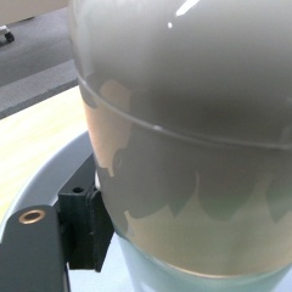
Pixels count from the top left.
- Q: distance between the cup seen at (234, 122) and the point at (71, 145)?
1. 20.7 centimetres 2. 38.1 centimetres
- 1. 20.7 centimetres
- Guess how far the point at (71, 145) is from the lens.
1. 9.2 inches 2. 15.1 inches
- 1. 9.2 inches
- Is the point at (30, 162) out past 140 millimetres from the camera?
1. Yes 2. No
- 1. Yes
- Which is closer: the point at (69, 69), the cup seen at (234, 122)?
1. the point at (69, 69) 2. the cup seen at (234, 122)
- 2. the cup seen at (234, 122)
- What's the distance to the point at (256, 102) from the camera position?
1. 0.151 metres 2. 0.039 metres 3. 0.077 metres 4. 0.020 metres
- 2. 0.039 metres
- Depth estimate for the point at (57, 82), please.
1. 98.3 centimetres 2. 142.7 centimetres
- 2. 142.7 centimetres
